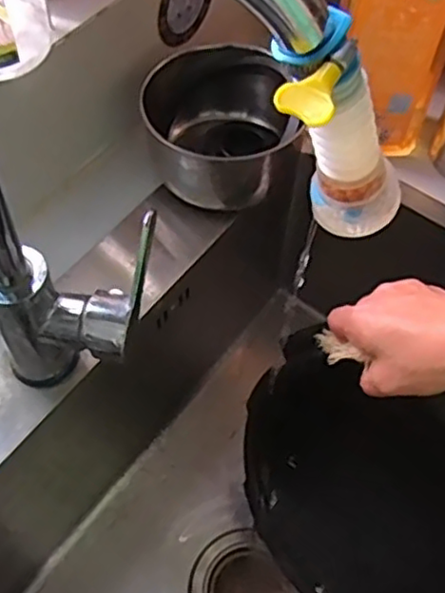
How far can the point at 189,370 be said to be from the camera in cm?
75.0

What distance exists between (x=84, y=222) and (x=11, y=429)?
196 mm

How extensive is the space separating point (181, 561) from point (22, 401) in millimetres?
257

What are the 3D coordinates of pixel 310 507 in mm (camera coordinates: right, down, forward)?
(79, 190, 609)

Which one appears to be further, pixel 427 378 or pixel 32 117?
pixel 32 117

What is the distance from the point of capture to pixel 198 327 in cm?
74.9

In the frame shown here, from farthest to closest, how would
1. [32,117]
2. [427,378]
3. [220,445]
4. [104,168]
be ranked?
[220,445]
[104,168]
[32,117]
[427,378]

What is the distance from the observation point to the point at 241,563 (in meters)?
0.646

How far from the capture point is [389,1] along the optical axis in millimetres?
499

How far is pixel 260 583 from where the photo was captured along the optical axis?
2.096ft

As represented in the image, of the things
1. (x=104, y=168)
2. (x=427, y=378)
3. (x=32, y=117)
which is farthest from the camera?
(x=104, y=168)

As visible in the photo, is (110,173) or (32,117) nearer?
(32,117)

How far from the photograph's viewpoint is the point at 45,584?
0.607 meters

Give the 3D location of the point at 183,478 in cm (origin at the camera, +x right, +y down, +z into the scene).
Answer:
(-3.9, 18.4, 68.5)

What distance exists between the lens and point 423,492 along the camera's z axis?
1.951ft

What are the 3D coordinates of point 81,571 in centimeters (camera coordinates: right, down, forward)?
(-12.9, 25.1, 61.6)

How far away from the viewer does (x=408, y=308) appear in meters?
0.432

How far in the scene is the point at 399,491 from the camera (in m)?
0.600

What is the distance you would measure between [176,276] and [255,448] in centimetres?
18.2

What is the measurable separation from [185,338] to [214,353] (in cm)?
3.6

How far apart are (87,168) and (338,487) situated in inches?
14.03

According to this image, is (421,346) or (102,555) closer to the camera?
(421,346)

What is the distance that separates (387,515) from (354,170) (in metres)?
0.389
